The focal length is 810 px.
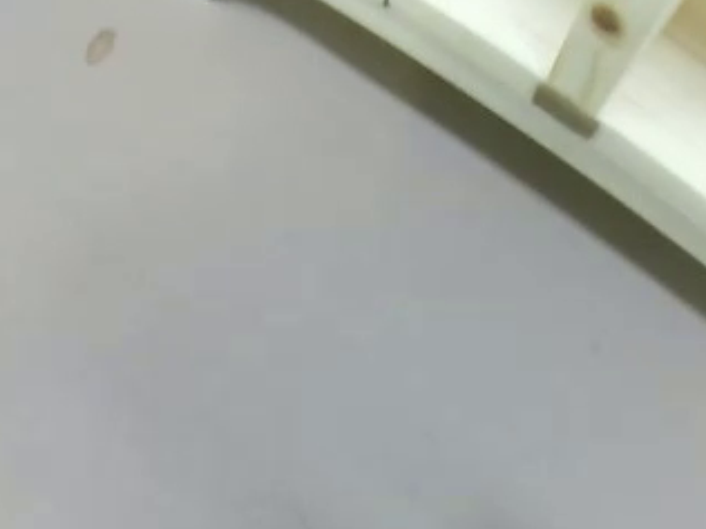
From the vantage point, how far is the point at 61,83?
29.7 centimetres

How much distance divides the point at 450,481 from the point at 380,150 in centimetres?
11.8

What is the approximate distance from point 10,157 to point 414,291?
159mm

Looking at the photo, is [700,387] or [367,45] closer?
[700,387]

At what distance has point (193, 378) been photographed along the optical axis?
0.865 ft

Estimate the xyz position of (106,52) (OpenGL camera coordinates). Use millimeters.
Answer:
(-96, 84, -301)

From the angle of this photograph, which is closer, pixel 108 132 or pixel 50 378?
pixel 50 378

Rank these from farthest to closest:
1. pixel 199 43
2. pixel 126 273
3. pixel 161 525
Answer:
1. pixel 199 43
2. pixel 126 273
3. pixel 161 525

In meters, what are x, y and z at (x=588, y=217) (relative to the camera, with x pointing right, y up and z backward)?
(0.084, 0.018, -0.283)

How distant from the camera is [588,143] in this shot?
0.232m

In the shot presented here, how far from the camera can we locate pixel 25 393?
26.1 cm

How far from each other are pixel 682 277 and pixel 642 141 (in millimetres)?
82

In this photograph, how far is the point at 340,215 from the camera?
28.2 cm

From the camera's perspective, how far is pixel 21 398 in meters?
0.260

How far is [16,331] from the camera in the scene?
0.877 ft

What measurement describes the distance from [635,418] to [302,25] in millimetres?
191

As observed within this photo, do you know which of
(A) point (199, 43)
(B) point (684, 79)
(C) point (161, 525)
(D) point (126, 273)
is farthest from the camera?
(A) point (199, 43)

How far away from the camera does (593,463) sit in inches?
10.10

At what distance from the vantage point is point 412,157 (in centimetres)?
28.9

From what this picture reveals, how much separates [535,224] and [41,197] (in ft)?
0.584

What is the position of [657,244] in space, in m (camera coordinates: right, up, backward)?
(0.110, 0.009, -0.280)

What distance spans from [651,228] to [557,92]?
0.281 feet

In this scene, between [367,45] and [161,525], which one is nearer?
[161,525]
